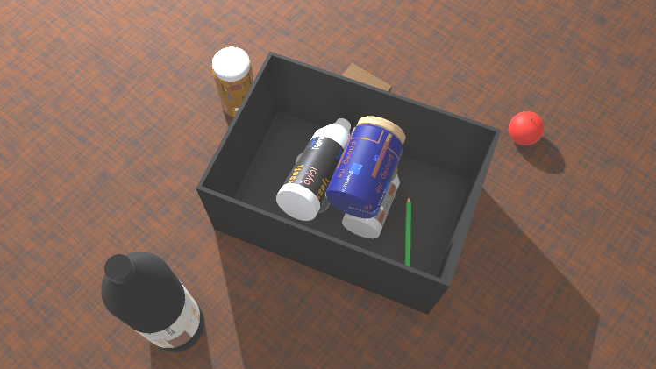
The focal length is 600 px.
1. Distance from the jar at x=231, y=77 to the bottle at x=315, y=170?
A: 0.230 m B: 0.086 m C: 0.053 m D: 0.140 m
A
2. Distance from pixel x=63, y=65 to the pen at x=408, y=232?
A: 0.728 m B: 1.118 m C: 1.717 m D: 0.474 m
A
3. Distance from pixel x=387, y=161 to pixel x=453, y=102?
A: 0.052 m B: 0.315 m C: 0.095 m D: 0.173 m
B
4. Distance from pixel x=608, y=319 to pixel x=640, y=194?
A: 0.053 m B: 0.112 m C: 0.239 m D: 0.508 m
C
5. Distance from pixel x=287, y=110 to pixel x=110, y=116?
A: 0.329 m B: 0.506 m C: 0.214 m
A
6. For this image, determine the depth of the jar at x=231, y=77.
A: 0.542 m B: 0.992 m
B
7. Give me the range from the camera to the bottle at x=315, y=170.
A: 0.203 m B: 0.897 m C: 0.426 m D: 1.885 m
B
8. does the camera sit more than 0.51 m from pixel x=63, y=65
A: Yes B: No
A
